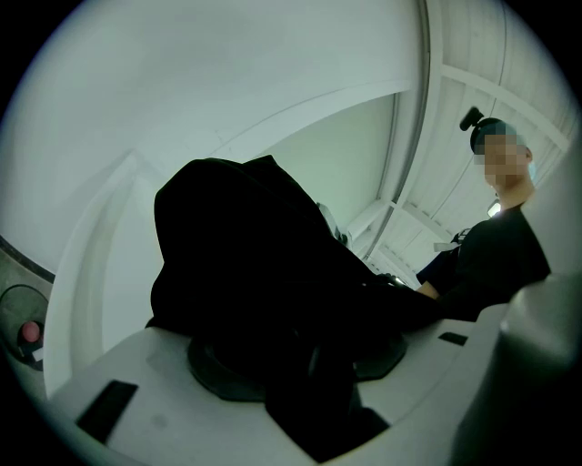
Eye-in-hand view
Query: what is distance of the point at [419, 234] to the camera
Options: 268.6 centimeters | 135.6 centimeters | 378.0 centimeters | 190.8 centimeters
Result: 190.8 centimeters
Query: Using depth, how far is the point at [398, 228] from the point at [340, 177]?
Options: 435.6 centimeters | 205.8 centimeters
Result: 205.8 centimeters
Query: Give me the range from the camera to the point at [351, 120].
Options: 14.9 centimeters | 25.5 centimeters | 43.4 centimeters | 74.0 centimeters
Result: 74.0 centimeters
Query: I'm checking: the point at [340, 177] further than 170 centimeters from the camera?
Options: No | Yes
Result: No
Query: The point at [273, 116] to the point at [352, 154], how far?
Options: 142.6 centimeters | 84.0 centimeters
Result: 84.0 centimeters
Query: what is distance of the point at [398, 228] to the camera
Options: 225.8 centimeters | 429.1 centimeters
Result: 225.8 centimeters
Query: How far from the camera would you say the point at [273, 116] is?
Options: 38.0 centimeters | 26.6 centimeters | 13.1 centimeters | 18.7 centimeters
Result: 38.0 centimeters
